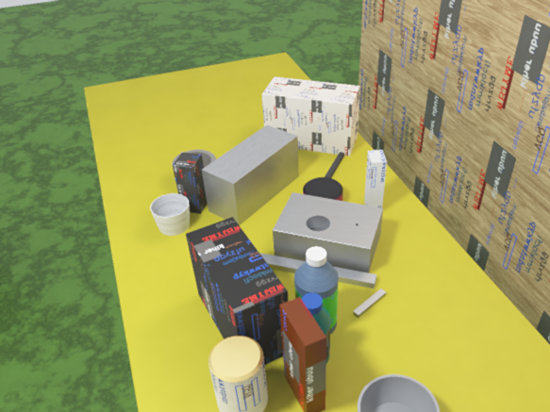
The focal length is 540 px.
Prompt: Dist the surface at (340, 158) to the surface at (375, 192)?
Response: 7.9 inches

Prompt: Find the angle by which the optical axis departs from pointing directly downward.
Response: 52°

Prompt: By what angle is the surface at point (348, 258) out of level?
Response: 90°

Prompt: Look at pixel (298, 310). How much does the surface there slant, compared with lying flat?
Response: 0°

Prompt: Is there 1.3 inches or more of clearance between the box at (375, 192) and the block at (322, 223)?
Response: yes

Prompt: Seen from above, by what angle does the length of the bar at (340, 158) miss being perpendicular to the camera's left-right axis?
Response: 26°

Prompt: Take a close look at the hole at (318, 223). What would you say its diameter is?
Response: 1.8 inches

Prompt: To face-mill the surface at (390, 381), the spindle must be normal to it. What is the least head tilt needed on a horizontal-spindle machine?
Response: 9°

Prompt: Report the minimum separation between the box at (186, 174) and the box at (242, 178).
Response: 0.5 inches

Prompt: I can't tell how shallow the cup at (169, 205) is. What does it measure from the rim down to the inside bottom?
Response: 1.9 inches

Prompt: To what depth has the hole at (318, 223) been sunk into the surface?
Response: 1.1 inches

